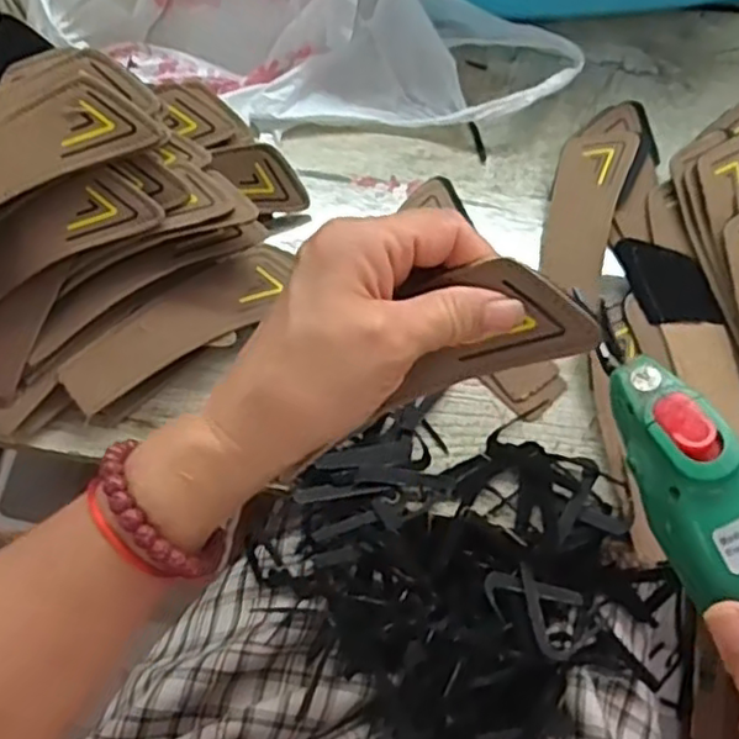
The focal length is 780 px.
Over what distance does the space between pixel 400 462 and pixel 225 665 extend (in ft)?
0.476

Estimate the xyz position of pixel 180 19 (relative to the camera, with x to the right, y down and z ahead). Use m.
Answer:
(-0.144, -0.267, 0.594)

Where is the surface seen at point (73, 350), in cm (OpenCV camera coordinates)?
(-17.3, -1.1, 45.6)

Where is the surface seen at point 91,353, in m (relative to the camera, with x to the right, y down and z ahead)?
(-0.162, -0.009, 0.454)

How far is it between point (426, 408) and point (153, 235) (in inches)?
7.32

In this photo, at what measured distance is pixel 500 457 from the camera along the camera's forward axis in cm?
45.5

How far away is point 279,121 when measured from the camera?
54.0 centimetres

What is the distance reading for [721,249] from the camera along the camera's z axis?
0.480 meters

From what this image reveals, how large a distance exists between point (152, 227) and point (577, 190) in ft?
0.898

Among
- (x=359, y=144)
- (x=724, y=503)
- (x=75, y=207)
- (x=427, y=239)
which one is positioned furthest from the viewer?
(x=359, y=144)

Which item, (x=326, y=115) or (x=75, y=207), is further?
(x=326, y=115)

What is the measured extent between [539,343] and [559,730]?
0.248 metres

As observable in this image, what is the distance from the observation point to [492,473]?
453mm

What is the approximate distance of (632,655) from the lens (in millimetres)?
454

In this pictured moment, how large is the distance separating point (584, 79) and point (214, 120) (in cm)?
27.4

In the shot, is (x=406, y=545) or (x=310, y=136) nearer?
(x=406, y=545)

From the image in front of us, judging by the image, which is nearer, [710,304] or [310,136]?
[710,304]

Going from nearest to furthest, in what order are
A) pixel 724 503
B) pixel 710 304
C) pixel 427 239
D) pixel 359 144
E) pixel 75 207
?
pixel 724 503 → pixel 427 239 → pixel 75 207 → pixel 710 304 → pixel 359 144

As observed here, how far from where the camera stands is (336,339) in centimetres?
25.4

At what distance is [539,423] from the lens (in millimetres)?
467

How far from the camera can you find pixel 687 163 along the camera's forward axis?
1.659 feet

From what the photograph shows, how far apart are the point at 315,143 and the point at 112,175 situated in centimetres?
16.8

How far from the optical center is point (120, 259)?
44.6 cm
